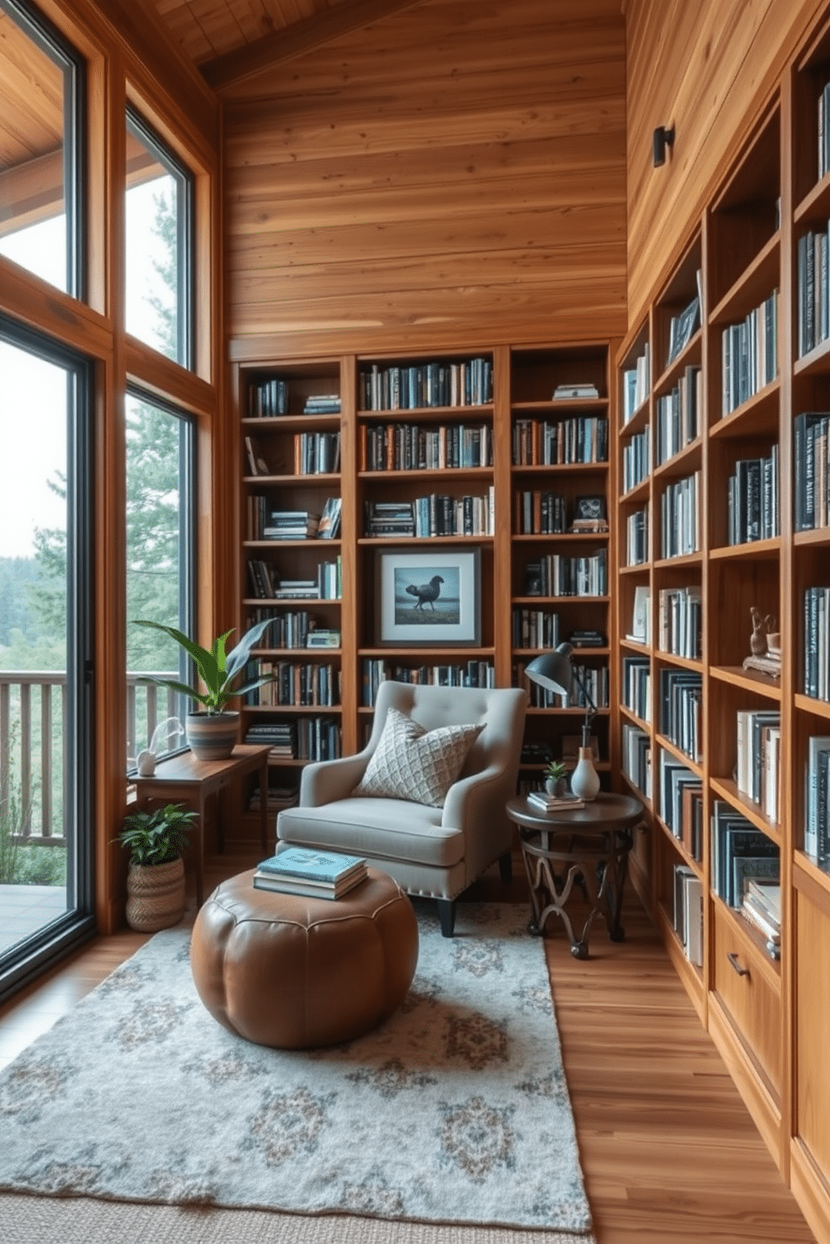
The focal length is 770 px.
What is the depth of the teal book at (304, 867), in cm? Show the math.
Edge pixels: (266, 859), (364, 872)
Physical size ≈ 29.8 cm
Apparent size = √((364 − 266)² + (872 − 859)²) = 99 px
Distance from the camera = focal length × physical size / apparent size = 770 × 29.8 / 99 = 231.8 cm
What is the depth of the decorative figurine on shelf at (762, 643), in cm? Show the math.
Edge pixels: (768, 614), (761, 674)
Physical size ≈ 15.9 cm
Apparent size = √((768 − 761)² + (674 − 614)²) = 60 px
Distance from the camera = focal length × physical size / apparent size = 770 × 15.9 / 60 = 204.1 cm
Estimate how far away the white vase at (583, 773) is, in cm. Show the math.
Edge pixels: (586, 746), (586, 801)
Physical size ≈ 21.1 cm
Apparent size = 801 − 746 = 55 px
Distance from the camera = focal length × physical size / apparent size = 770 × 21.1 / 55 = 295.4 cm
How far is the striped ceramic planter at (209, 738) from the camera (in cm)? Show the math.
Edge pixels: (186, 734), (238, 734)
Physical size ≈ 23.3 cm
Apparent size = 238 − 186 = 52 px
Distance from the camera = focal length × physical size / apparent size = 770 × 23.3 / 52 = 345.0 cm
